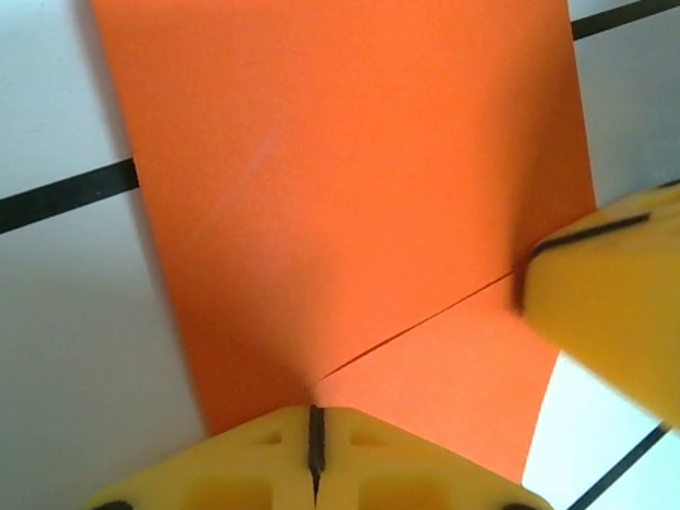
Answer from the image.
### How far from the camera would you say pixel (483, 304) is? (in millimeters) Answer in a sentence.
Pixel (483, 304) lies at roughly 116mm from the camera.

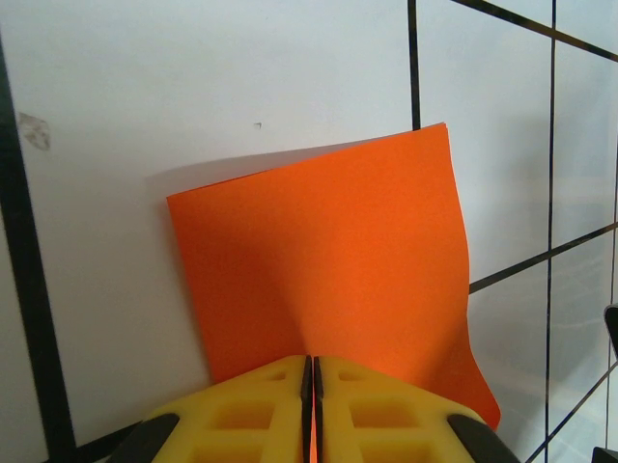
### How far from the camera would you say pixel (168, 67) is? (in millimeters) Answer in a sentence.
Pixel (168, 67) lies at roughly 71mm from the camera.

